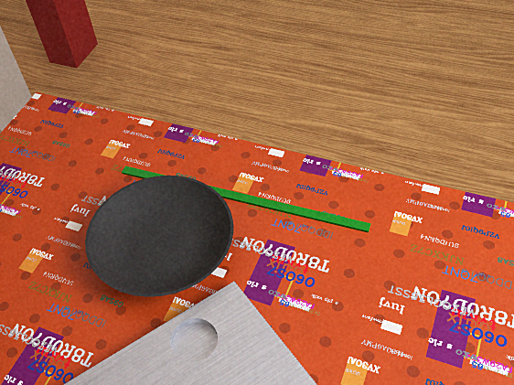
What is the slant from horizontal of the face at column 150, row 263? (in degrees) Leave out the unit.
0
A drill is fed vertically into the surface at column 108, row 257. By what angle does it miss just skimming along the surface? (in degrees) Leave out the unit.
56
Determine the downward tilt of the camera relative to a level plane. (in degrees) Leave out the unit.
50
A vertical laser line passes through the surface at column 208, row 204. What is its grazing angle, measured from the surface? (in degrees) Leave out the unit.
48
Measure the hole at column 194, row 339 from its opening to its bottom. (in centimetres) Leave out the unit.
0.9
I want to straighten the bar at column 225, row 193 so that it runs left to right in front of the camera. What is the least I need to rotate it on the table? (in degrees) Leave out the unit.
19
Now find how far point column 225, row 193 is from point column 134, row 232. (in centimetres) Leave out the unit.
10.9
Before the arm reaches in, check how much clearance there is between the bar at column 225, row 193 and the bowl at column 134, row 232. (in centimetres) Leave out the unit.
2.0
